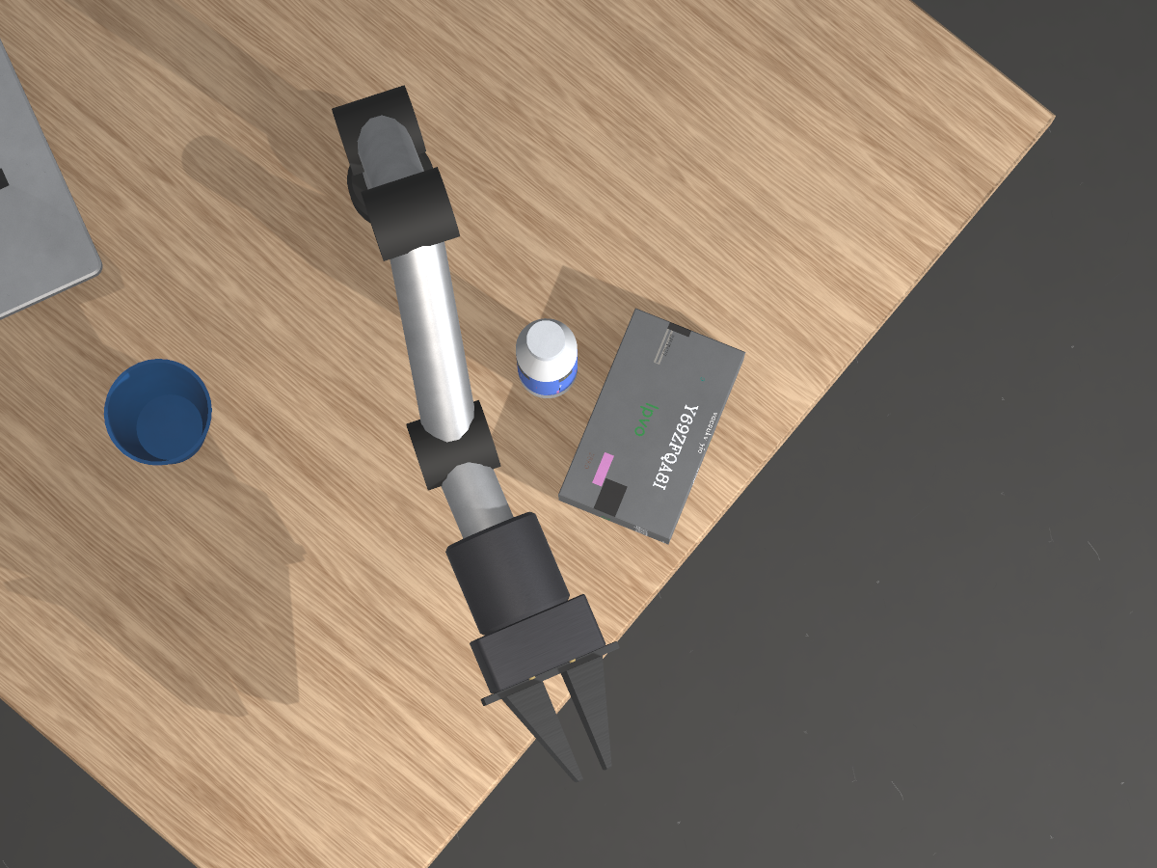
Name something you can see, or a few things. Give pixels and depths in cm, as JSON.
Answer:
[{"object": "cup", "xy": [158, 412], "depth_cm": 268.3}, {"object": "bottle", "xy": [547, 358], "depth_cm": 256.4}]

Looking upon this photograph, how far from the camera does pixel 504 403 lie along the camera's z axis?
2.69 m

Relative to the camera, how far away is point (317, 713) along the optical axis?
2648 mm

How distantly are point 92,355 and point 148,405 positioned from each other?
64mm

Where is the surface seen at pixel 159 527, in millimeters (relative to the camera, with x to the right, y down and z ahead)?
(-340, 76, 2672)

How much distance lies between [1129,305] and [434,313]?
117.2cm

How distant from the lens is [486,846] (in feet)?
10.84

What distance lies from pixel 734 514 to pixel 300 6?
850mm

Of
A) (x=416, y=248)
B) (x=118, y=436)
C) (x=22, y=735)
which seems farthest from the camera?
(x=22, y=735)

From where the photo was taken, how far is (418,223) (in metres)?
2.39

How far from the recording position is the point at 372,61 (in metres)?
2.73

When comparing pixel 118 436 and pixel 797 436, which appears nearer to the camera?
pixel 118 436

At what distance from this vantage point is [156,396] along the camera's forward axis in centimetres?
268.4

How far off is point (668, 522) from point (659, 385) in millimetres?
112

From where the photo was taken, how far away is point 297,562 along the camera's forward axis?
266.7 cm

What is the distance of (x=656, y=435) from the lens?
2.65 metres

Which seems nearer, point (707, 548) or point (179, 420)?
point (179, 420)

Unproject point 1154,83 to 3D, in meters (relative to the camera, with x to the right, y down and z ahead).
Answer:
(0.601, -0.365, 3.429)
